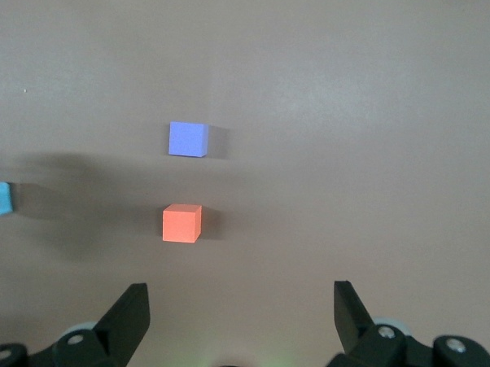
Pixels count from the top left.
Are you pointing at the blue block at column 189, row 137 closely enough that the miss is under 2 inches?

No

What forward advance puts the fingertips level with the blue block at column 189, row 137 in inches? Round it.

16

